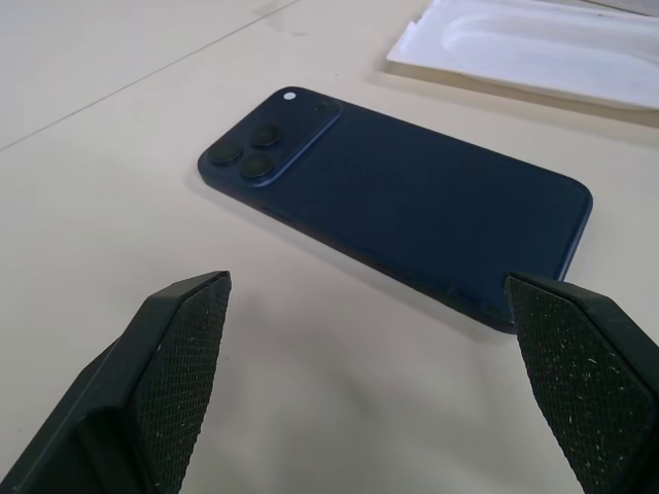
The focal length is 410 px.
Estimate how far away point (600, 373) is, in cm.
6.6
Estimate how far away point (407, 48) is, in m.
0.239
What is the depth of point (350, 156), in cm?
17.6
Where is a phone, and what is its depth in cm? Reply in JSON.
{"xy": [513, 221], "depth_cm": 15.1}
